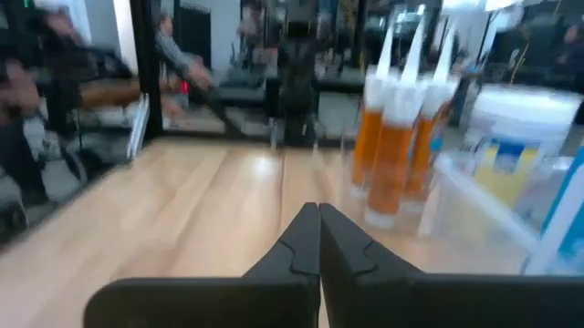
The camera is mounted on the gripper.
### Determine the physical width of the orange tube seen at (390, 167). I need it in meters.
That'd be about 0.043 meters.

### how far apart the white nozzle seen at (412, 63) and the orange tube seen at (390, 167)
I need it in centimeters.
Around 14.0 centimeters.

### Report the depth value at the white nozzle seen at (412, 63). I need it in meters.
Estimated at 0.382 meters.

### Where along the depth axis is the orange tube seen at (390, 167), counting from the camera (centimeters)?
Estimated at 41.1 centimeters.

